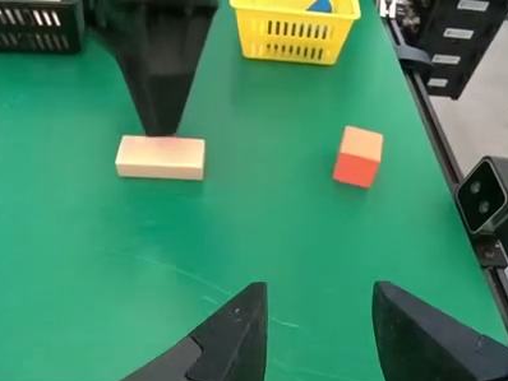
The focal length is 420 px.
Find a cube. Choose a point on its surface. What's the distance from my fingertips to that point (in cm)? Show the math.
Where the fingertips would meet: pixel (320, 305), depth ≈ 11.0 cm
Cube: pixel (361, 142), depth ≈ 30.2 cm
Ahead = object depth - fingertip depth = 30.2 - 11.0 = 19.2 cm
Right of the fingertips ≈ 4.8 cm
Down from the fingertips ≈ -8.6 cm
Total distance = √(ahead² + right² + down²) = √(19.2² + 4.8² + (-8.6)²) = 21.6 cm
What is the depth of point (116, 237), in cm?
26.8
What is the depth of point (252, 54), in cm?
39.0
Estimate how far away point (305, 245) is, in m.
0.28
